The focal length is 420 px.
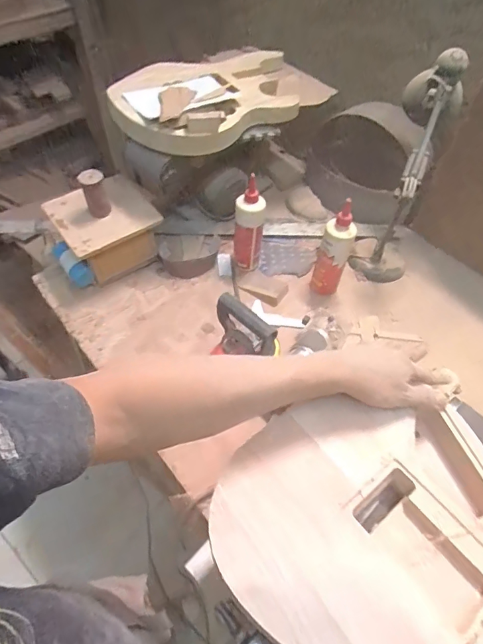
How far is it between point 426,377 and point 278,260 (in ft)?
2.046

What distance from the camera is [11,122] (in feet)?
5.288

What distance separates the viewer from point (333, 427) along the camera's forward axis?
0.449 metres

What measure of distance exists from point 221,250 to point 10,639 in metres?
0.916

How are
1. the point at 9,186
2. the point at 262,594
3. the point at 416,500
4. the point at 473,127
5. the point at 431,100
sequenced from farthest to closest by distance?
the point at 9,186 > the point at 473,127 > the point at 431,100 > the point at 416,500 > the point at 262,594

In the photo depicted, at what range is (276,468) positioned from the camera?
0.417 metres

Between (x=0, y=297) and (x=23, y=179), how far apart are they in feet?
1.691

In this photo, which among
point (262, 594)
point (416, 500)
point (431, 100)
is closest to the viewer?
point (262, 594)

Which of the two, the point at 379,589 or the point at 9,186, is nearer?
the point at 379,589

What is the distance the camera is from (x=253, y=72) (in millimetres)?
1012

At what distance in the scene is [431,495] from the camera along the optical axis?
414 millimetres

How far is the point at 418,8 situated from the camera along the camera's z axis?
103.6 centimetres

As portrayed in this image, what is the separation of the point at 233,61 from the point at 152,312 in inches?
25.07

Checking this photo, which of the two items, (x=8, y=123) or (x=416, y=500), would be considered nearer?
(x=416, y=500)

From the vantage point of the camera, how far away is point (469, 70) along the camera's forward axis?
0.833m

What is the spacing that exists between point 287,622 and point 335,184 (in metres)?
1.053

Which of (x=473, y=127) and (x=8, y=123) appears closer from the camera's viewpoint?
(x=473, y=127)

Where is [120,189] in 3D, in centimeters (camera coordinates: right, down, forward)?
(-29.3, -32.0, 100.9)

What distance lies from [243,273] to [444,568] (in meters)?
0.753

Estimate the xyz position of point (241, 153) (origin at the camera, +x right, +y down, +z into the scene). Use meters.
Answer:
(0.001, -0.462, 1.141)

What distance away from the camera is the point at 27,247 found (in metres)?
1.524

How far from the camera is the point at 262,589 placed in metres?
0.353

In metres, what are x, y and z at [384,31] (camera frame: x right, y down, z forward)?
(0.392, -0.796, 1.143)
